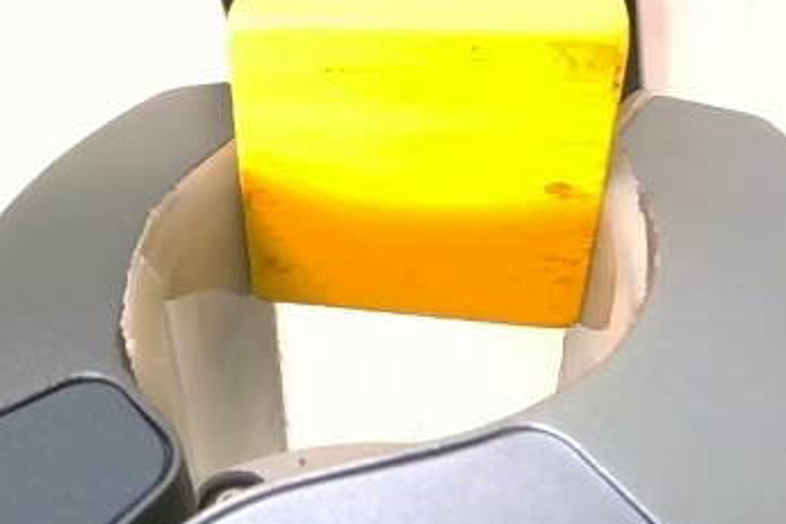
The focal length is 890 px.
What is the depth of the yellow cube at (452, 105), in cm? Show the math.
Real span ≈ 3.9 cm
Endpoints: (232, 89), (616, 117)
Span in the image = √((616 - 232)² + (117 - 89)²) = 385 px
Depth = focal length × real span / span in the image = 890 × 3.9 / 385 = 9.0 cm
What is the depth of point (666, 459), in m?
0.060
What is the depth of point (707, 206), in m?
0.083
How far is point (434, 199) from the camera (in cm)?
9.6
